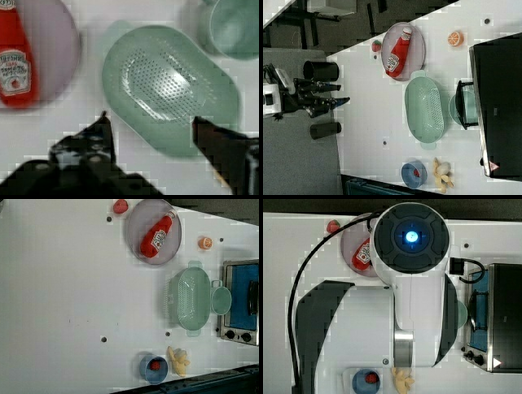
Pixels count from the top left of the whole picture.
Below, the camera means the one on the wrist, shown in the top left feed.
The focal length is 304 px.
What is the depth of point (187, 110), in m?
0.543
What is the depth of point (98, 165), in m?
0.105
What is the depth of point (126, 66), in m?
0.544
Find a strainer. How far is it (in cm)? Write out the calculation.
Location: (170, 88)
Edges: (134, 129), (205, 54)
Size in pixels = √((205 - 134)² + (129 - 54)²) = 103 px
Physical size ≈ 17.7 cm
Distance from the camera = focal length · physical size / size in pixels = 304 · 17.7 / 103 = 52.2 cm
